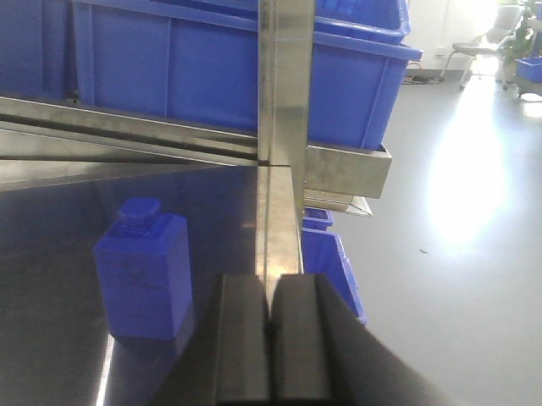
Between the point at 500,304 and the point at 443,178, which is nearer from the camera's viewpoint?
the point at 500,304

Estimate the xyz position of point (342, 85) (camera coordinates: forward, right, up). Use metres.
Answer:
(0.581, 0.100, 0.143)

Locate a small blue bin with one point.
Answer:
(334, 263)

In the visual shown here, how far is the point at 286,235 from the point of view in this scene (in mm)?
393

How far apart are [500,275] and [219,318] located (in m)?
1.811

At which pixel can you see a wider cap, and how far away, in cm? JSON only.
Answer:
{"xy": [140, 206], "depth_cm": 26.6}

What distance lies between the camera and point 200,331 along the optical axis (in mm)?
91

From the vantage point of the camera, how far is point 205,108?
59.5 cm

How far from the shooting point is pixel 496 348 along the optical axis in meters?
1.295

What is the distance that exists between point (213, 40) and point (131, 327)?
0.400 metres

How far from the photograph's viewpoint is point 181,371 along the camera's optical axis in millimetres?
77

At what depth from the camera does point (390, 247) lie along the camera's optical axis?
1.794 m

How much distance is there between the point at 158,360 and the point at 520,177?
2674 mm

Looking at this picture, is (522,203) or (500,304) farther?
(522,203)

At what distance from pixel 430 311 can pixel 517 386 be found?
1.089 ft

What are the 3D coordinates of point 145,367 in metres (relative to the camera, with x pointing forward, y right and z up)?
(0.257, -0.076, -0.109)

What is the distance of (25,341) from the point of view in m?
0.272

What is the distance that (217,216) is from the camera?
42.8 cm

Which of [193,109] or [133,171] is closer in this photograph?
[133,171]
